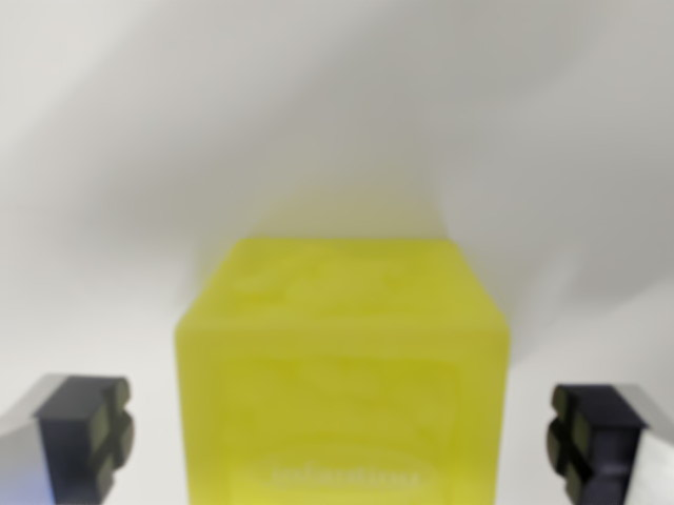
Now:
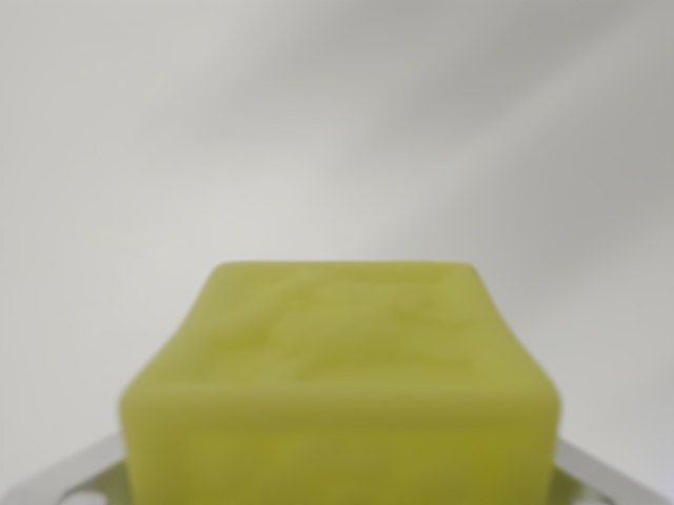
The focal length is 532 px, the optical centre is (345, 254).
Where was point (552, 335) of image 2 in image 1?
out of view
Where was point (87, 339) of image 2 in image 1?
out of view
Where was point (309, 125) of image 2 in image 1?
[235, 187]
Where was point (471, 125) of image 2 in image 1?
[659, 188]
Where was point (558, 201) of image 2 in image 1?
out of view
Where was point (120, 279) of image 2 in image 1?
out of view
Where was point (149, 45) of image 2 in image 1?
out of view
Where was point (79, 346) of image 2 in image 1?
out of view
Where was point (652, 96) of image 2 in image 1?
out of view
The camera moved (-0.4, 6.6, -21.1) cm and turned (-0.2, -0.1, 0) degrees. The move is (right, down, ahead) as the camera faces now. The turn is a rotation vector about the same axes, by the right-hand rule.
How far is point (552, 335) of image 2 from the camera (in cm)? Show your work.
Match in image 1: out of view, so can't triangulate
Depth ≈ 38.4 cm
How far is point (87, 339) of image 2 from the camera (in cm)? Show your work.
Match in image 1: out of view, so can't triangulate
Depth ≈ 39.1 cm
